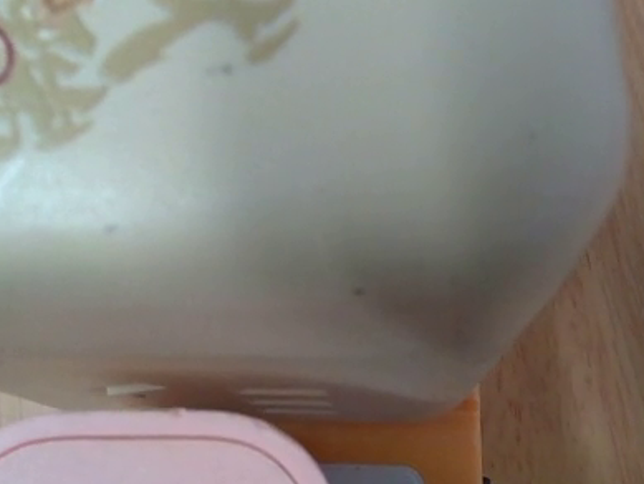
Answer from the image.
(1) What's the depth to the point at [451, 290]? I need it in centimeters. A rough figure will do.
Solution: It's roughly 4 cm from the lens.
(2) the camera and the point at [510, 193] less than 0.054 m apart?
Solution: Yes.
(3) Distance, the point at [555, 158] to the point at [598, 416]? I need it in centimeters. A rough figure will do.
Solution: 9 cm or so.
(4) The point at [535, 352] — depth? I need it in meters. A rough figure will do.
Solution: About 0.12 m.
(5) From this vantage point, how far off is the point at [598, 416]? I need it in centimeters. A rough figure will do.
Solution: Depth: 11 cm.
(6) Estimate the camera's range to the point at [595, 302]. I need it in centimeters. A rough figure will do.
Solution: That's 12 cm.
